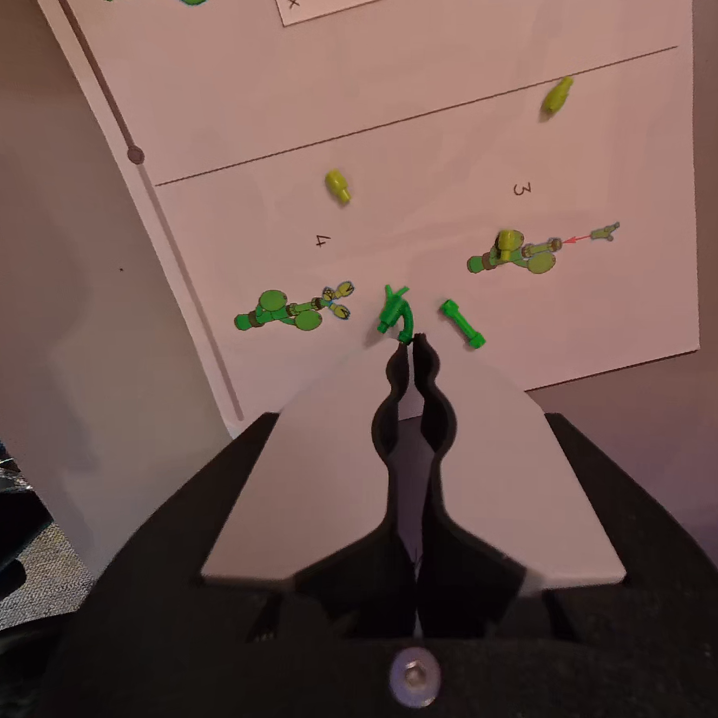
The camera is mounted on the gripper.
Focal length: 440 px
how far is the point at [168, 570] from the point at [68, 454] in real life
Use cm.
14 centimeters
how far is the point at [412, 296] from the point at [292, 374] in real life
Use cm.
5 centimeters
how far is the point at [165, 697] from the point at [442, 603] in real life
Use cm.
16 centimeters
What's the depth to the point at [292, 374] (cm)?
16 centimeters
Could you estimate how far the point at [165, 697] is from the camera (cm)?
5 centimeters
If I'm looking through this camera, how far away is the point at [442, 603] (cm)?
18 centimeters
